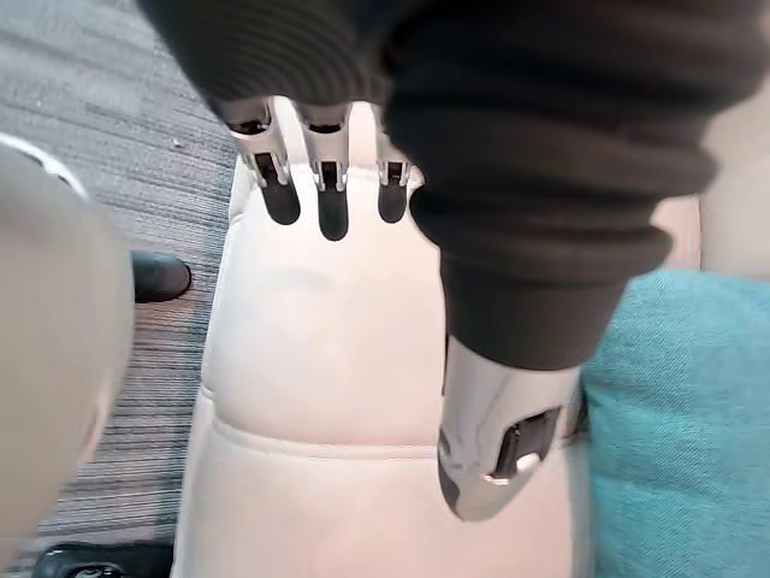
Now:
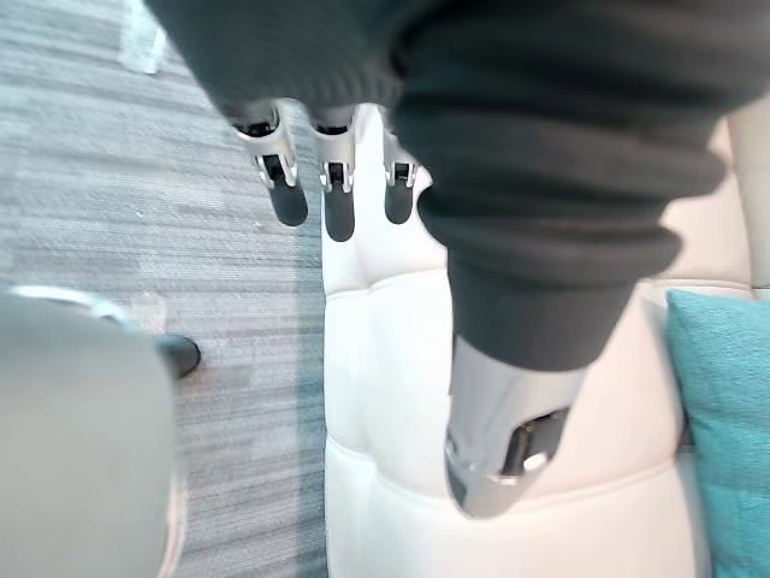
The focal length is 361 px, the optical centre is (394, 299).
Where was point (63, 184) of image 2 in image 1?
out of view
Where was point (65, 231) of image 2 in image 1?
out of view
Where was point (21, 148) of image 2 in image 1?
out of view
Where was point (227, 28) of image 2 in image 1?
on the gripper
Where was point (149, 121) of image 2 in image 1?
[74, 10]
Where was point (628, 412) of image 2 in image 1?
hidden
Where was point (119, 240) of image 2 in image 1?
[8, 126]
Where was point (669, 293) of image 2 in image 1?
hidden
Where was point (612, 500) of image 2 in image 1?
hidden
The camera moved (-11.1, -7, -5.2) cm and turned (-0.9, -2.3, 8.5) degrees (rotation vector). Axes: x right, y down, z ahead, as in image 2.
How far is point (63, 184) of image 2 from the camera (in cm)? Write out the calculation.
Match in image 1: out of view, so can't triangulate
Estimated depth ≈ 52.1 cm
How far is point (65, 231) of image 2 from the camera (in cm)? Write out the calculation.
Match in image 1: out of view, so can't triangulate
Estimated depth ≈ 51.3 cm
